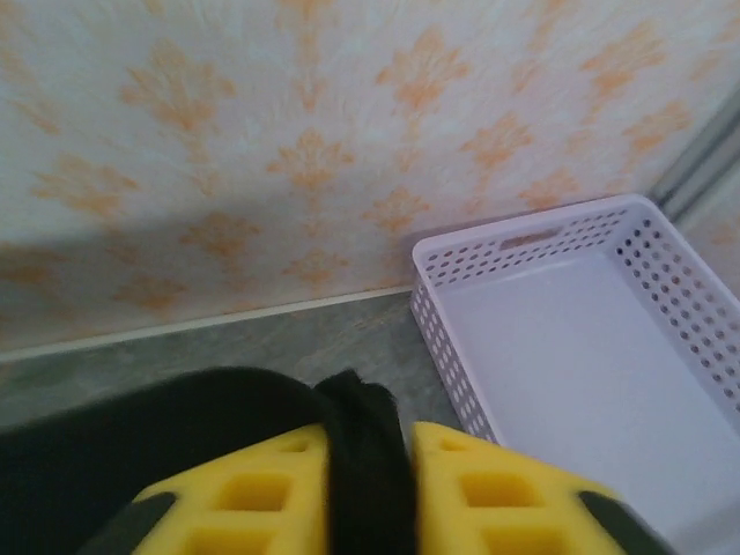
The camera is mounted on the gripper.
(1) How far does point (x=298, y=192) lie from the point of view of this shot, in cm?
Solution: about 32.9 centimeters
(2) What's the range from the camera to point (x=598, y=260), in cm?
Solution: about 48.6 centimeters
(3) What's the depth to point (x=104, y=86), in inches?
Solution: about 9.2 inches
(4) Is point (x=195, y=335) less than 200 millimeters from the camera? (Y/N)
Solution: N
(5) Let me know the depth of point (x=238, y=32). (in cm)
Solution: about 22.8 centimeters
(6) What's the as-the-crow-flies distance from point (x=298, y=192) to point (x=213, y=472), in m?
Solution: about 0.277 meters
